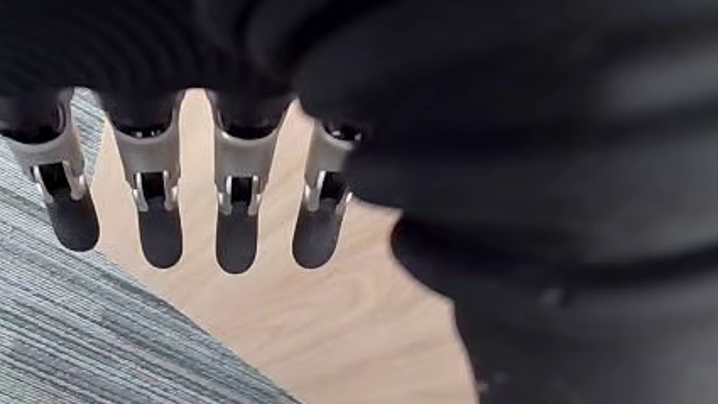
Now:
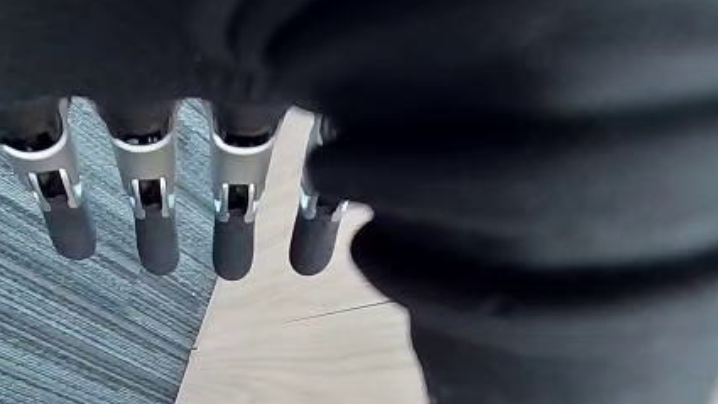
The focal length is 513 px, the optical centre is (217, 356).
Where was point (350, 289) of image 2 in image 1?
hidden
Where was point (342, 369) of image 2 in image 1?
out of view
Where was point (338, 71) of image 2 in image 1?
on the gripper
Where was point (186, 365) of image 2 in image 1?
out of view
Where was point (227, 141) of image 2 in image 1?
on the gripper
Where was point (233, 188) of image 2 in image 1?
on the gripper
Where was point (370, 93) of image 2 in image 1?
on the gripper
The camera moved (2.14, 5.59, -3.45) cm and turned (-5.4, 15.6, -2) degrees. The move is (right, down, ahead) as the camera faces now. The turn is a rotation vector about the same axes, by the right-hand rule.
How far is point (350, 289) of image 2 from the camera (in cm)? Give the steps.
In image 1: hidden, so can't triangulate
Depth by eye ≈ 55.5 cm
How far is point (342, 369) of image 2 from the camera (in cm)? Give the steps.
In image 1: out of view, so can't triangulate
Depth by eye ≈ 51.9 cm
